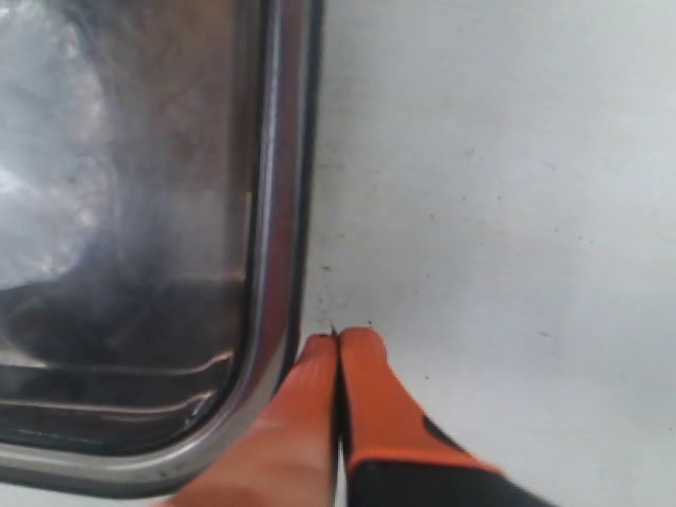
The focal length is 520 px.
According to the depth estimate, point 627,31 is 15.4cm from the camera.
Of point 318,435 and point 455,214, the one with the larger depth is point 455,214.
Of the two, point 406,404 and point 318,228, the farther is point 318,228.
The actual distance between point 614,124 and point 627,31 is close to 2.7cm.
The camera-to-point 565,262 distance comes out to 16.7cm.
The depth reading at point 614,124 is 15.9cm.
